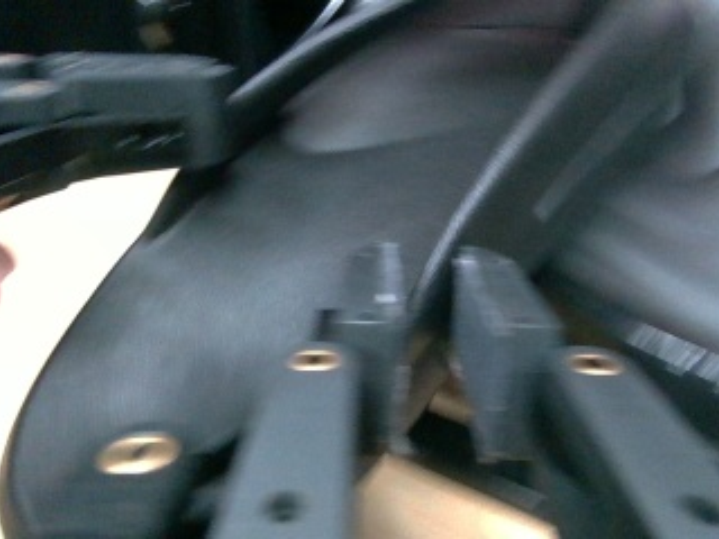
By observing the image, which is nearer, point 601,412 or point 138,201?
point 601,412

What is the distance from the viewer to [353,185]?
6.67 inches

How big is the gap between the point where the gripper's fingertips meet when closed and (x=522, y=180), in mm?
39

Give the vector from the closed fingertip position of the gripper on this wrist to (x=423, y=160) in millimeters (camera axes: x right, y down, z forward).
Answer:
(8, -44, 58)

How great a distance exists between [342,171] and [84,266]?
27.2 cm

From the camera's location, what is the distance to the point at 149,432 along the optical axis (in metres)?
0.06

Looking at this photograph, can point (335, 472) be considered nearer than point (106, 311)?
Yes

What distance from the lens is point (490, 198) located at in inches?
4.42

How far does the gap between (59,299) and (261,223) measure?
23.5 cm

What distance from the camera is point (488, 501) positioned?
20.2 centimetres

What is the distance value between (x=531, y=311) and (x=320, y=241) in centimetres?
8.9

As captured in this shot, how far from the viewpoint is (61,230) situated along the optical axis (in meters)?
0.41

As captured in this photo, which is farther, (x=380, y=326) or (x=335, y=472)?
(x=380, y=326)

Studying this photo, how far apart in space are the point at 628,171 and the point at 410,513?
0.16 metres

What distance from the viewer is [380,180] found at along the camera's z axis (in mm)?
169

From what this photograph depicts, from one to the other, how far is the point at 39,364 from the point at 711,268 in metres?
0.32

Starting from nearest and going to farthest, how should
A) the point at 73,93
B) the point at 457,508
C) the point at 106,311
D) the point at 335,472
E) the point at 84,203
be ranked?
the point at 335,472
the point at 73,93
the point at 106,311
the point at 457,508
the point at 84,203

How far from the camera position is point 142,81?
0.10m

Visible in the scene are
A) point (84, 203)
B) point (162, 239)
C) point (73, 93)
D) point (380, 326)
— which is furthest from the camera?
point (84, 203)

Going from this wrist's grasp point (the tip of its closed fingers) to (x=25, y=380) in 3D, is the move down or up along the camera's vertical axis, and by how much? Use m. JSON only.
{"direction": "down", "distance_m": 0.054}

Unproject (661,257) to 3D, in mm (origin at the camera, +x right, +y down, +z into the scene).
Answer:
(98, -4, 152)

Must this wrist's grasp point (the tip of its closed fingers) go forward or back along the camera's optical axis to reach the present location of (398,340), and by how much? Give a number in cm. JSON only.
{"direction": "back", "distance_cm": 3.5}

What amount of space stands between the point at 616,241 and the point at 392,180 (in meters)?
0.08

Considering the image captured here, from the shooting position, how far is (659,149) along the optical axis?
175 millimetres

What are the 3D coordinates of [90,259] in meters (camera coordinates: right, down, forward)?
(-0.198, -0.007, 0.370)

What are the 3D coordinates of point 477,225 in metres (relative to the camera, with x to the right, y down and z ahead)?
(0.027, -0.010, 0.110)

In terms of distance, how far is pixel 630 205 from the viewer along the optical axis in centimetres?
16.5
